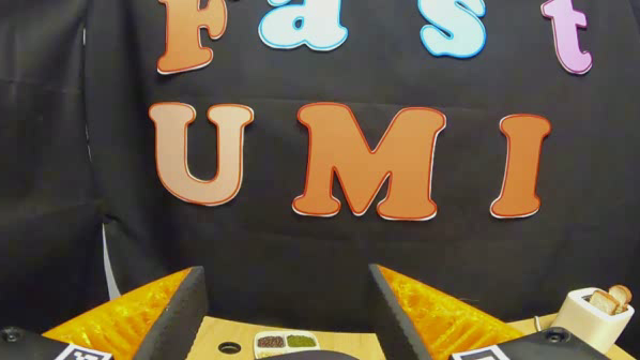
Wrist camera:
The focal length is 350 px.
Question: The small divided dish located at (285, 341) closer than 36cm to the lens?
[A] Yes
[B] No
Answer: [B] No

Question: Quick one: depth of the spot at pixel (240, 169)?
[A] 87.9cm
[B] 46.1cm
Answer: [A] 87.9cm

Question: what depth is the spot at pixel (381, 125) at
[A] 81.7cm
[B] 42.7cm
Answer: [A] 81.7cm

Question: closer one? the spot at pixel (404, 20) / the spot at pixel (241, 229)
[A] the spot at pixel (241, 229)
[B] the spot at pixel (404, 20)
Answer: [B] the spot at pixel (404, 20)

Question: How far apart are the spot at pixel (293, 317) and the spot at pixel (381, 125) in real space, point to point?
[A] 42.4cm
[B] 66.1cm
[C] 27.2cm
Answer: [B] 66.1cm

